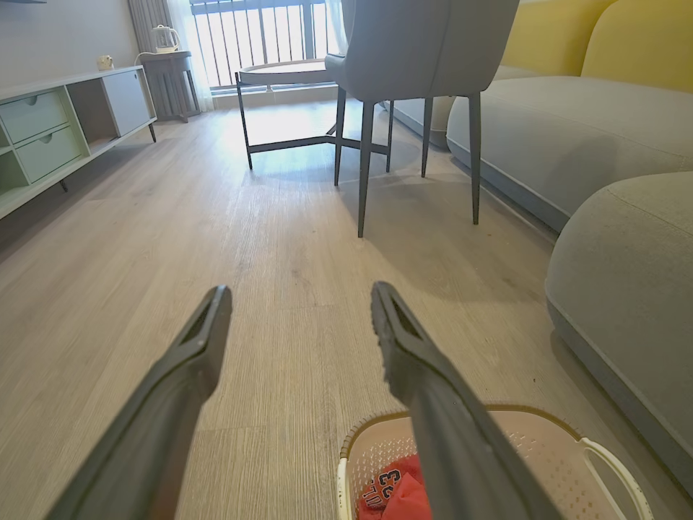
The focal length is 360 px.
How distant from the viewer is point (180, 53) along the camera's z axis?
2.745 m

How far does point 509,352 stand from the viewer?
2.476 ft

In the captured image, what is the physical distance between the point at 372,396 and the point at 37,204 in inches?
75.36

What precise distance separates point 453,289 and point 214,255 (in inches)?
28.89

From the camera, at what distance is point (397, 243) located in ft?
3.715

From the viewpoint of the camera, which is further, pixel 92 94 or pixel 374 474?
pixel 92 94

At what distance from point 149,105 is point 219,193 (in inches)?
53.03

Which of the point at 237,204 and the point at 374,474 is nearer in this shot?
the point at 374,474

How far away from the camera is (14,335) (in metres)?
0.828

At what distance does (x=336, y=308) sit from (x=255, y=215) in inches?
25.22

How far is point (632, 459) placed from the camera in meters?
0.568

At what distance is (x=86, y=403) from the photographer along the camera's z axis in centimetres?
66.5

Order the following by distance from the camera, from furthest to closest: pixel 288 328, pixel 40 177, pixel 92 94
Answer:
1. pixel 92 94
2. pixel 40 177
3. pixel 288 328

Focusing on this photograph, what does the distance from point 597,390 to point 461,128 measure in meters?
1.234

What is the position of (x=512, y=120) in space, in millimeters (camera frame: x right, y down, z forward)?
(563, -477, 1228)

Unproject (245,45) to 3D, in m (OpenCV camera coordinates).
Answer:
(-1.040, -2.220, 3.437)

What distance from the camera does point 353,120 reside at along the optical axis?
2255mm

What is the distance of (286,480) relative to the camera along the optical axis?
21.25 inches

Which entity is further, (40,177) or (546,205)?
(40,177)

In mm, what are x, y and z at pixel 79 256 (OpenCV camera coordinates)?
(-941, -10, 1144)

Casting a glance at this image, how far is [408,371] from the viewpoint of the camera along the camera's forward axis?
0.263 feet

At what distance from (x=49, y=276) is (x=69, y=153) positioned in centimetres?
74.9

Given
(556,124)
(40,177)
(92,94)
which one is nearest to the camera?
(556,124)
